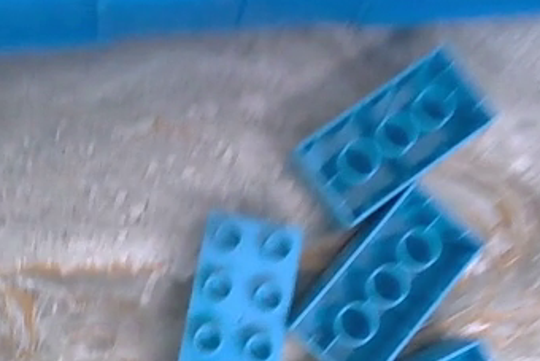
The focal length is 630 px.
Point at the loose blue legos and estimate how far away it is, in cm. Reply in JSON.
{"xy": [240, 317], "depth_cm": 19.6}
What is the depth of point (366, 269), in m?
0.203
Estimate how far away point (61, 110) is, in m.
0.220
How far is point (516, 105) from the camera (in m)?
0.235
